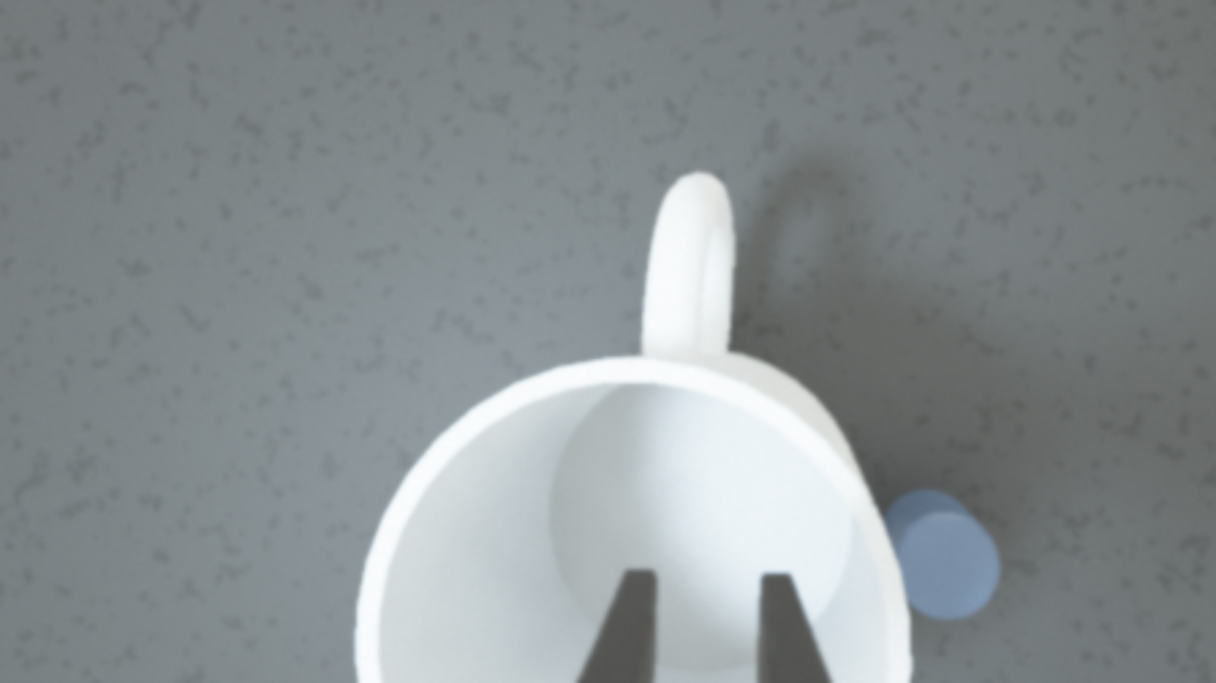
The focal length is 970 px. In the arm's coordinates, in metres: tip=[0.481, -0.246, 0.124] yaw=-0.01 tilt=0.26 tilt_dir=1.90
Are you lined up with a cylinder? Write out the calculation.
Cylinder: pixel (939, 553)
Going straight down, the gripper lands at: (755, 472)
Offset right in the picture ≈ 0.042 m
Offset up in the picture ≈ -0.013 m
Picture right, in the arm's axes = (cos(yaw), sin(yaw)) = (cos(-0.01), sin(-0.01)) = (1.000, -0.010)
Picture up, in the arm's axes = (-sin(yaw), cos(yaw)) = (0.010, 1.000)
Move = offset right · picture right + offset up · picture up = 0.042 · (1.000, -0.010) + (-0.013) · (0.010, 1.000) = (0.042, -0.013) m
Target = tip + move = (0.481, -0.246) + (0.042, -0.013) = (0.523, -0.259) m
Length of the move = √(0.042² + (-0.013)²) = 0.044 m
Lined up (within 0.02 m)? 0.044 ≥ 0.02, so no
